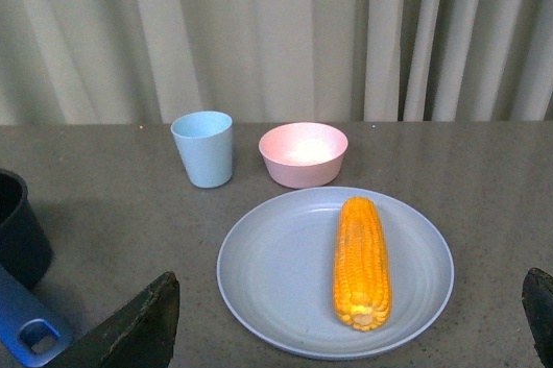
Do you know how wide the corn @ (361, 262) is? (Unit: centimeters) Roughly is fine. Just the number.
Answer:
5
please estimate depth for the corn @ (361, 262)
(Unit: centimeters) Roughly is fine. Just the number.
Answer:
36
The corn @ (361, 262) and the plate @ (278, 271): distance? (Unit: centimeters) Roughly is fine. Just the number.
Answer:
9
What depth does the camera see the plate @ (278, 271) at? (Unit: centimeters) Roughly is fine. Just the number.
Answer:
41
